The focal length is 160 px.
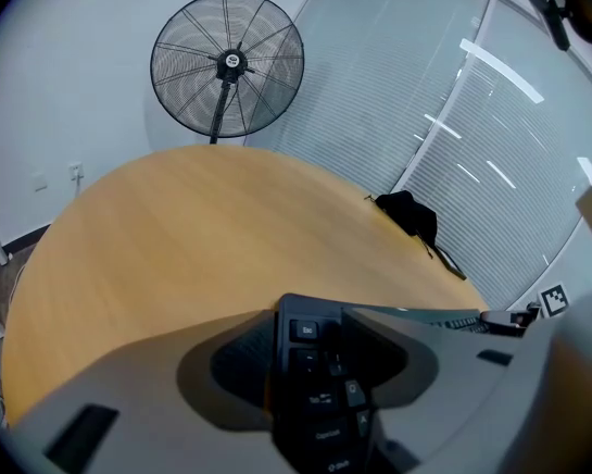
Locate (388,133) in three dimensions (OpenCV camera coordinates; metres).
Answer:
(0.440, -0.503, 0.637)

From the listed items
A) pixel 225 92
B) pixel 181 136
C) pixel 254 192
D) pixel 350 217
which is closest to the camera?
pixel 254 192

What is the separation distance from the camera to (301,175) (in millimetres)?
433

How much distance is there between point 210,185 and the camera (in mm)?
219

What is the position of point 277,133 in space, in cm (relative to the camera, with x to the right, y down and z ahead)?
(-12.5, -66.3, 93.9)

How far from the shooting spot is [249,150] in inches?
17.65

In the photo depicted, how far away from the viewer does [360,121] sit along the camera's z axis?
68.2 cm

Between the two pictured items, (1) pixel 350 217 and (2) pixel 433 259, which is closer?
(1) pixel 350 217

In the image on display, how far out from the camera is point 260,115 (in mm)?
769

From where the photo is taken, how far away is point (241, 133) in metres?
0.804

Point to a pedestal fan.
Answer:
[227,64]

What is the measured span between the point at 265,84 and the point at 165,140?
2.274ft

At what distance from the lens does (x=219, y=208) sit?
18.9 cm

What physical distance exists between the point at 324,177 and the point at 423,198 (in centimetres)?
53.4

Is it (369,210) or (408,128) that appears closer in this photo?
(369,210)

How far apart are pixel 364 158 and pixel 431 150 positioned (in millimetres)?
332

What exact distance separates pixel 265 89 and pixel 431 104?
2.716 ft

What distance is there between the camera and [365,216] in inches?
15.20
